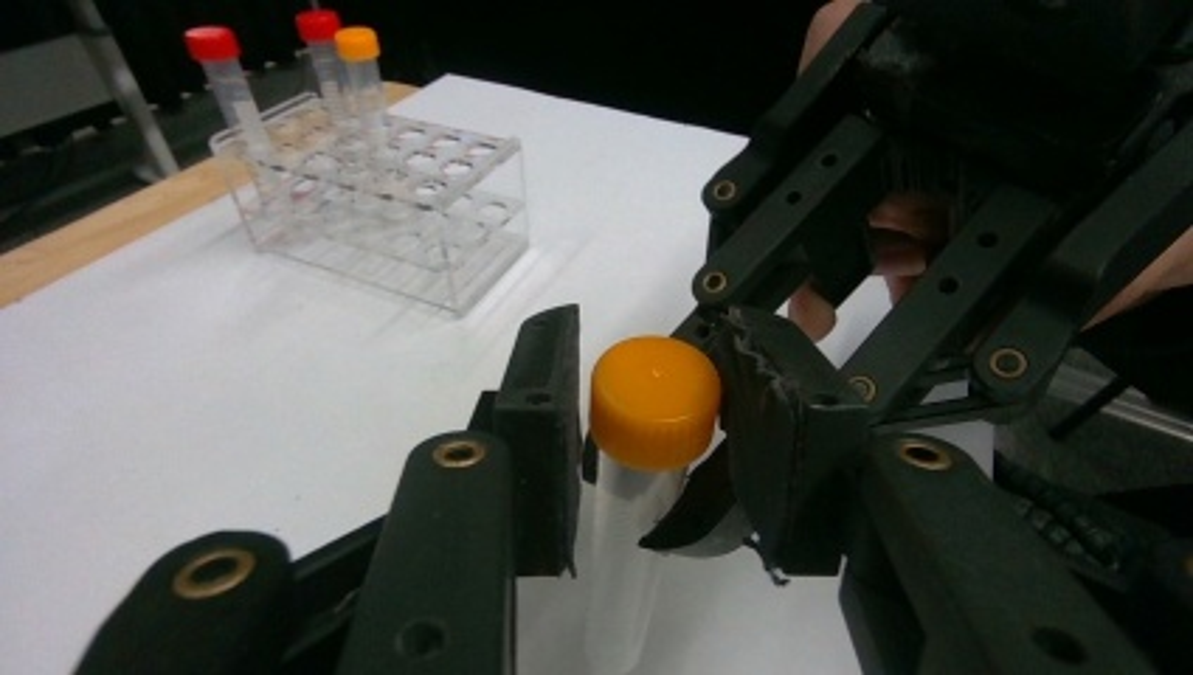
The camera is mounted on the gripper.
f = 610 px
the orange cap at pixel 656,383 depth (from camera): 3.6 in
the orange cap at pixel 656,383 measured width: 0.7 in
